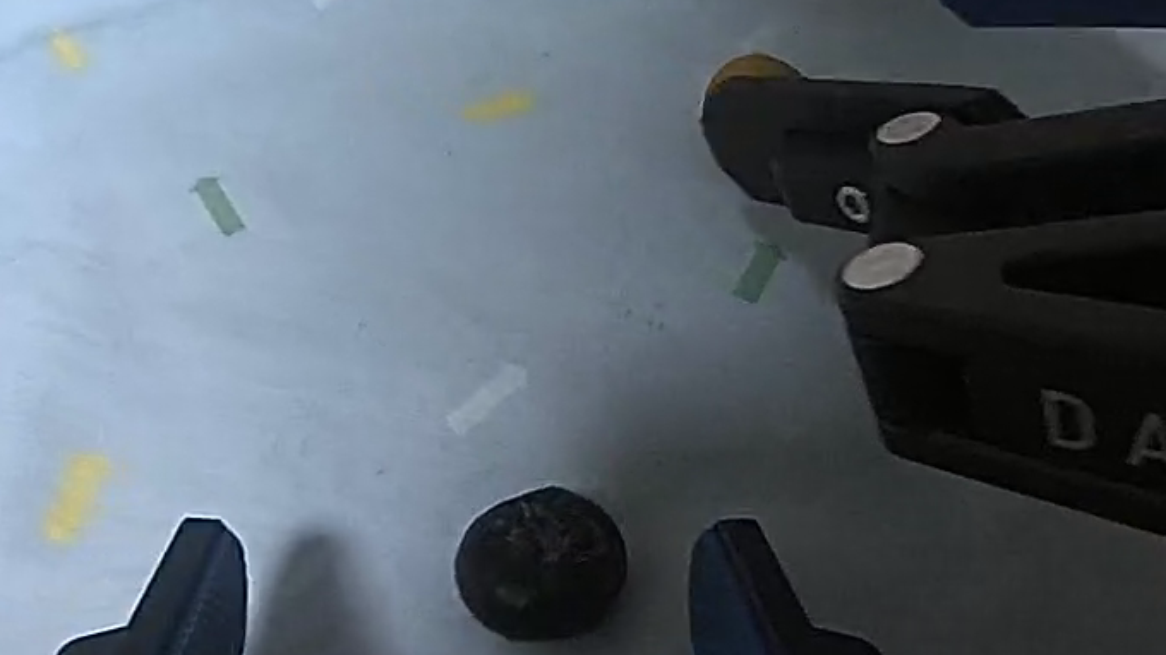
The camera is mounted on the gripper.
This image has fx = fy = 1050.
The small dark wrinkled fruit width?
2.2cm
